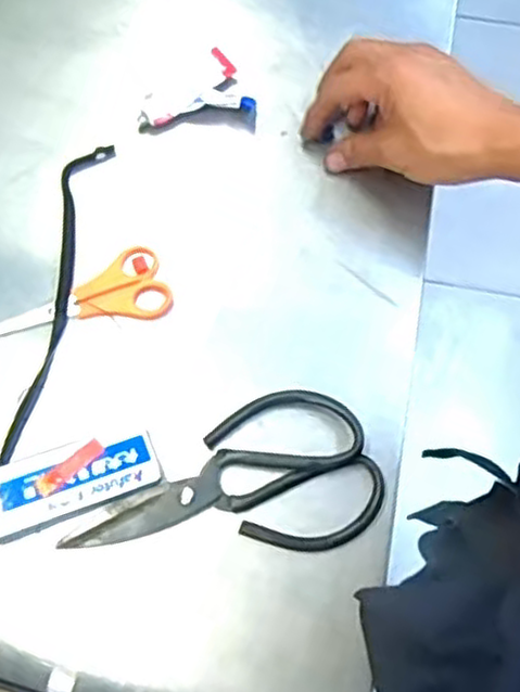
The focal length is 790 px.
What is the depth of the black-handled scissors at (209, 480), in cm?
50.5
